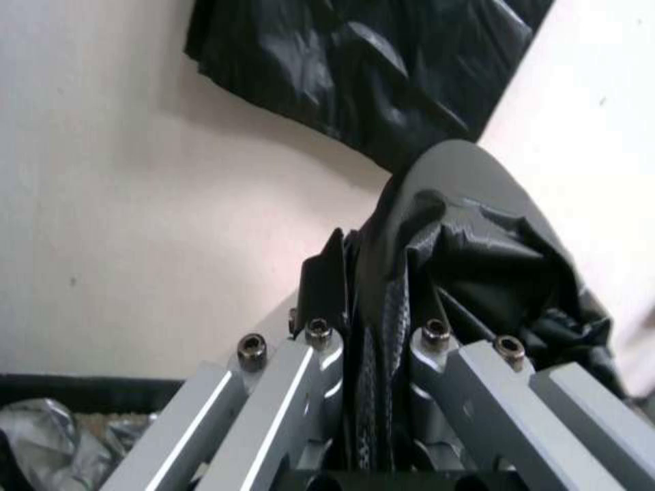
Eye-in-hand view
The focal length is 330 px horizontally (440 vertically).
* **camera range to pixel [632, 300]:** 90 centimetres.
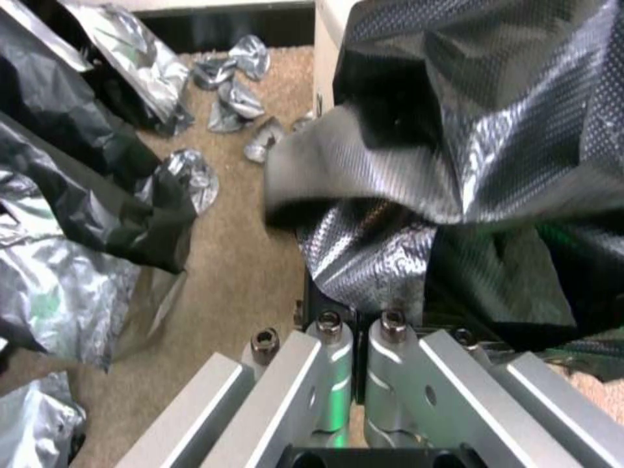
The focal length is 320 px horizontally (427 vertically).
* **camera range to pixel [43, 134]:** 28 centimetres.
